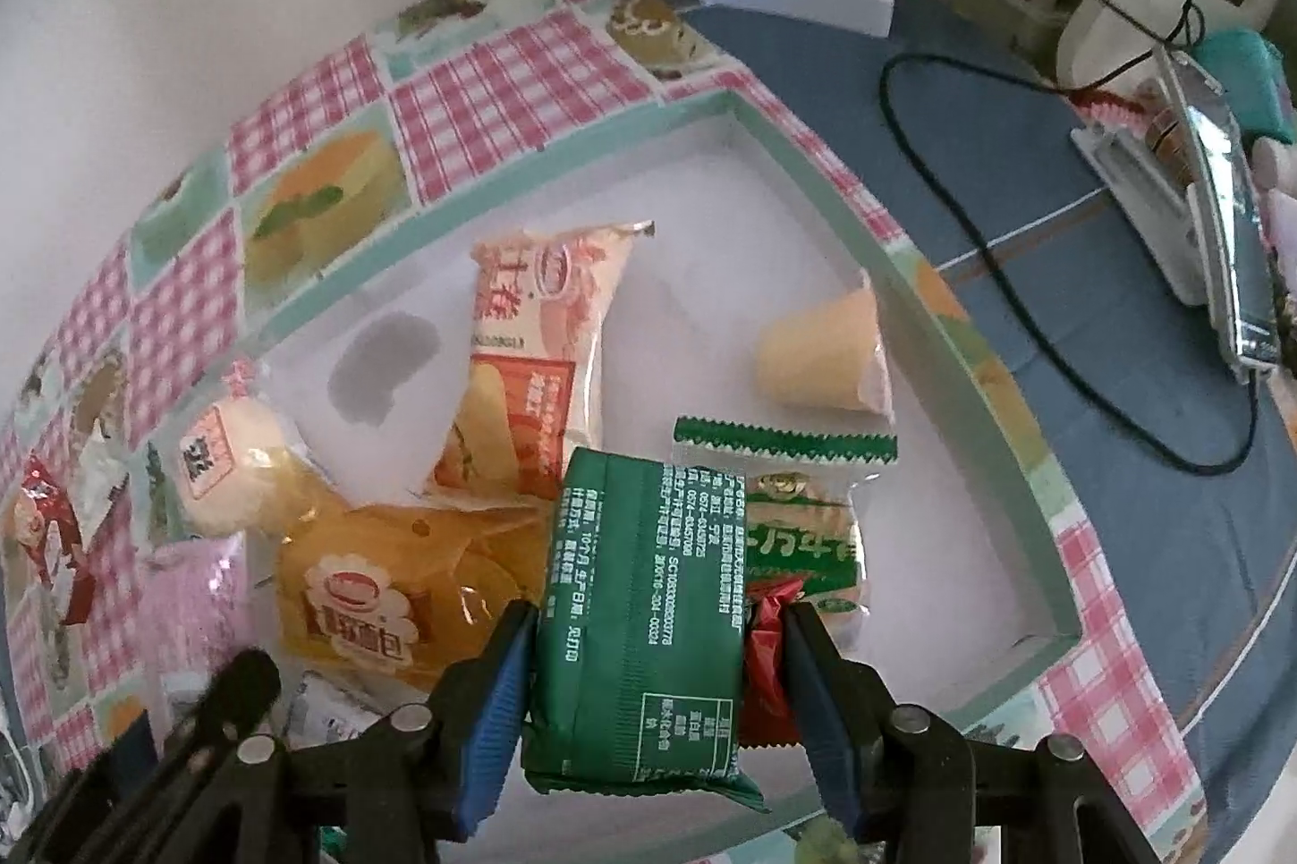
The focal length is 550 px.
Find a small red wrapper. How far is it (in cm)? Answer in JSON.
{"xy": [766, 723], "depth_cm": 10.2}
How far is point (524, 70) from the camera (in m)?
0.237
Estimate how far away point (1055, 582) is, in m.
0.128
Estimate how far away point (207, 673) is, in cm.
11.6
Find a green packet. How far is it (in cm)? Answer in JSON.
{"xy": [636, 695], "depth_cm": 9.8}
